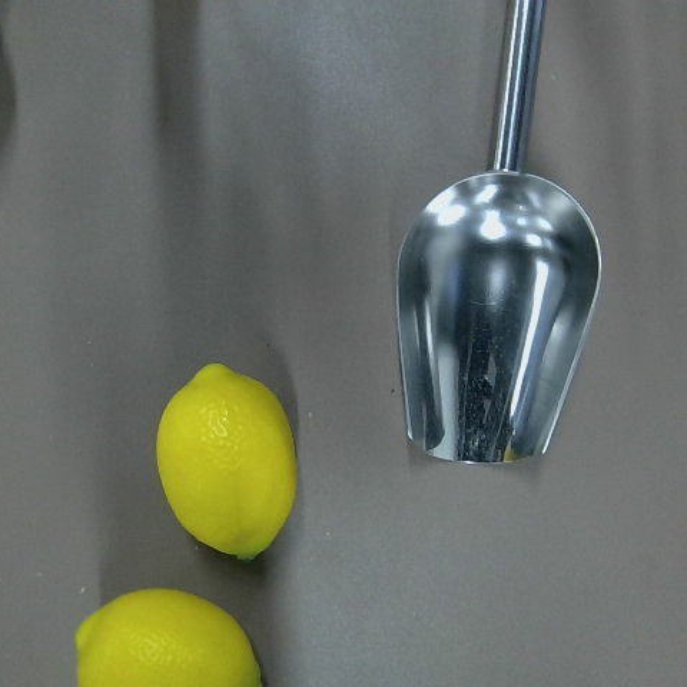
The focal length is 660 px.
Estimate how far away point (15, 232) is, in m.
0.360
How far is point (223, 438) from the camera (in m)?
0.296
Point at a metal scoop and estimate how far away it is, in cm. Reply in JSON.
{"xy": [498, 258], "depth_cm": 32.1}
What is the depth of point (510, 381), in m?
0.329
